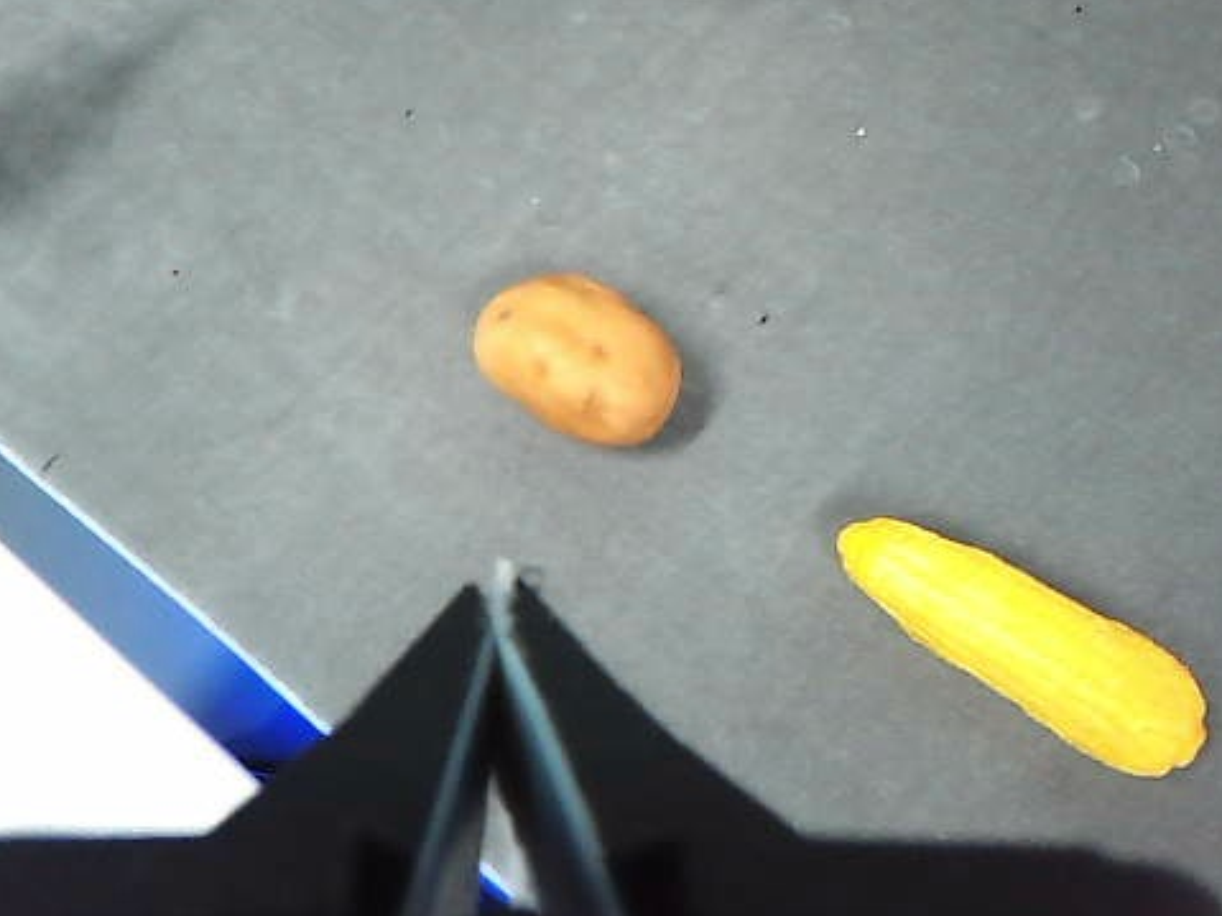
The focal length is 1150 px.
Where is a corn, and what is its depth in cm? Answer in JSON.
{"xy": [1024, 641], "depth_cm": 40.0}
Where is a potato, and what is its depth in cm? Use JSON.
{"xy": [577, 363], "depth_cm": 45.9}
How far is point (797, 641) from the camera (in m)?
0.45
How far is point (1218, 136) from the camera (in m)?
0.53
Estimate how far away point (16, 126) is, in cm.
61.7
